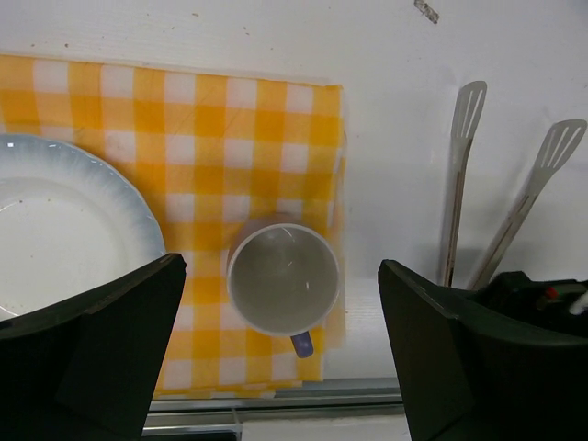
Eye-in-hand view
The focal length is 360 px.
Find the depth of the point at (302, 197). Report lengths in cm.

34

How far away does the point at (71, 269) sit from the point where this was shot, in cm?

31

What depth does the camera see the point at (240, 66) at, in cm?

32

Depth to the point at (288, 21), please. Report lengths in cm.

32

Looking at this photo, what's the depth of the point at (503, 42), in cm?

37

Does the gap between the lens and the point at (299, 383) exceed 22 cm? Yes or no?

Yes

